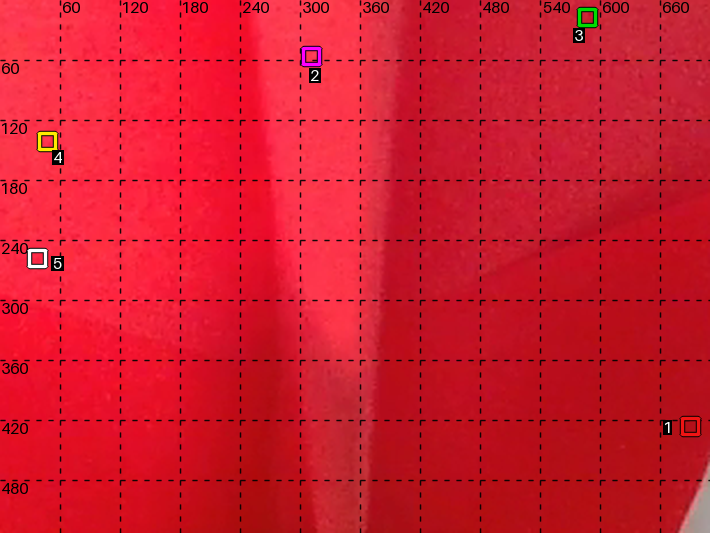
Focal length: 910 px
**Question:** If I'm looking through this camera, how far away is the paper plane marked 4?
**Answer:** about 3.4 inches

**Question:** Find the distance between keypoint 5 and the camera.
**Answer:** about 3.5 inches

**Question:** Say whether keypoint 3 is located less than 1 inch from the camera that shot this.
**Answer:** no

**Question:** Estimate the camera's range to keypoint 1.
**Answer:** about 3.5 inches

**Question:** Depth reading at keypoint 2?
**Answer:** about 3.4 inches

